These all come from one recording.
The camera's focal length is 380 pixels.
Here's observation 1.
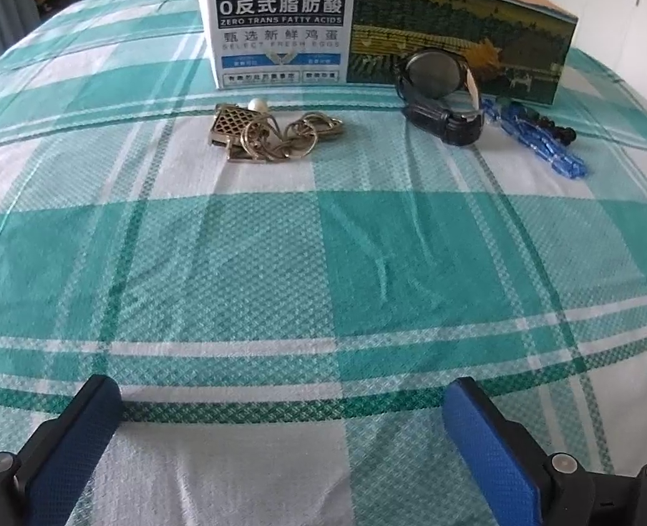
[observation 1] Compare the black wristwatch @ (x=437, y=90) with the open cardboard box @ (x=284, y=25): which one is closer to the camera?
The open cardboard box

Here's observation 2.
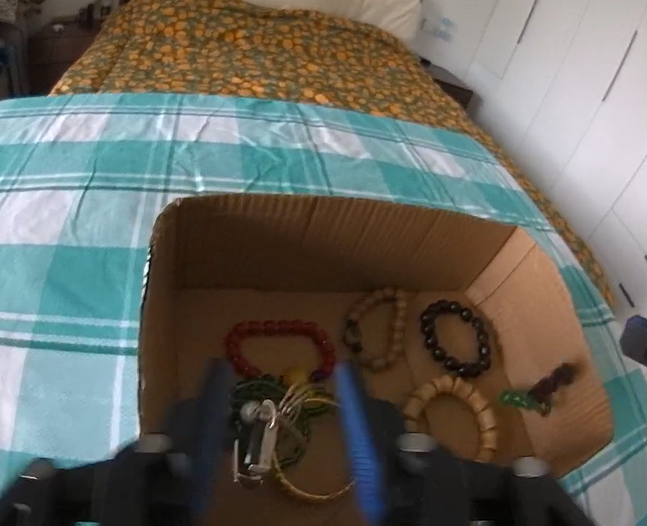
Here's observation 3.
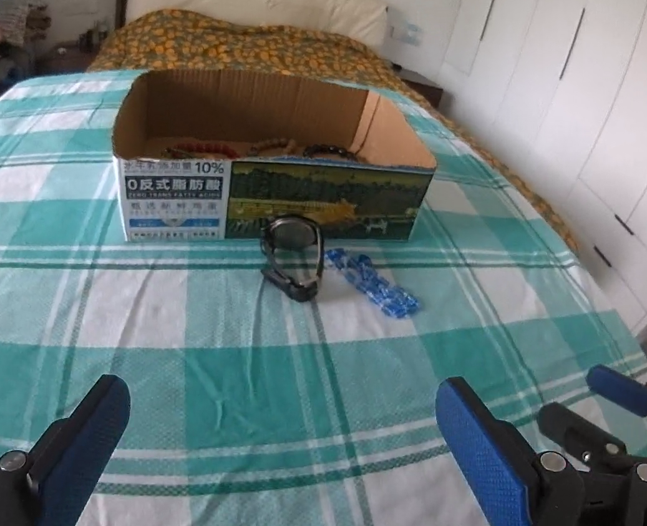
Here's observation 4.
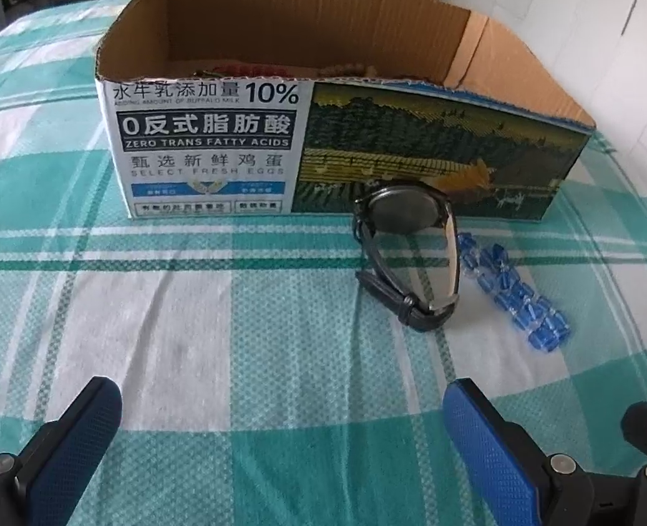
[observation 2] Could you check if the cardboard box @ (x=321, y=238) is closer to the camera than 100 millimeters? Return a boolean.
False

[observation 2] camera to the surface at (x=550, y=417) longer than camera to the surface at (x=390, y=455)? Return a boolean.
True

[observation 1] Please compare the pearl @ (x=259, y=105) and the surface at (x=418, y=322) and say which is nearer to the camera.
The surface at (x=418, y=322)

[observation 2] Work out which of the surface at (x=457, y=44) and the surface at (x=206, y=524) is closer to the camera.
The surface at (x=206, y=524)

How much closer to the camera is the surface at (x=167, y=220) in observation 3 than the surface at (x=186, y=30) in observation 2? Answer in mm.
1140 millimeters

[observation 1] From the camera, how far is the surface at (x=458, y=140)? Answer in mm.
199 millimeters

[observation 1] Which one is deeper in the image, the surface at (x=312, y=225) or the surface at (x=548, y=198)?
The surface at (x=548, y=198)

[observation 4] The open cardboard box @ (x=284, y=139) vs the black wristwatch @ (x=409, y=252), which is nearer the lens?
The open cardboard box

